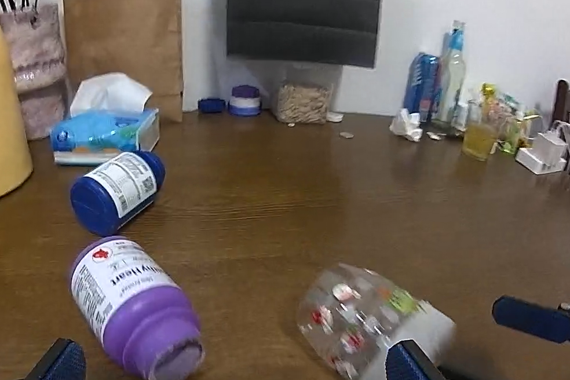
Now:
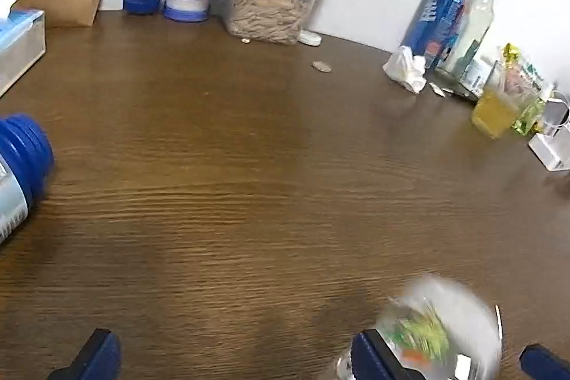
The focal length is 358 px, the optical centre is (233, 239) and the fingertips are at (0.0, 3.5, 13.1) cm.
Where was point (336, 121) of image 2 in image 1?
[363, 173]
